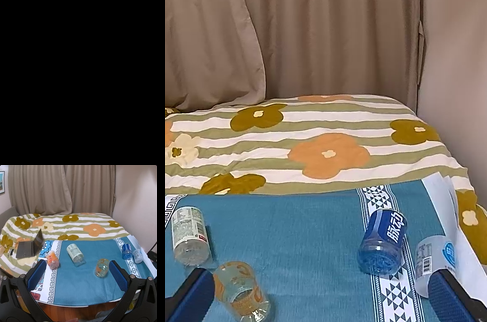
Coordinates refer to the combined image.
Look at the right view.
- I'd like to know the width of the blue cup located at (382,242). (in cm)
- 6 centimeters
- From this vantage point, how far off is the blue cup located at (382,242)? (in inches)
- 13 inches
